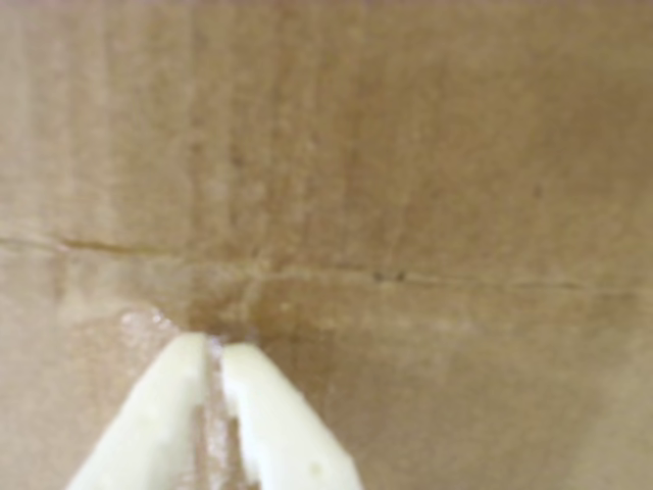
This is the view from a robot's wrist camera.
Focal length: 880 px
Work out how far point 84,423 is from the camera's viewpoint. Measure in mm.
Approximately 85 mm.
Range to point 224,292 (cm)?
8.0 cm from the camera.
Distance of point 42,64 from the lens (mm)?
Estimated at 73 mm.
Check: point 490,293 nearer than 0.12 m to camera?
yes
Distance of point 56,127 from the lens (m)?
0.075 m from the camera.
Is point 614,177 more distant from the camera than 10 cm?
no
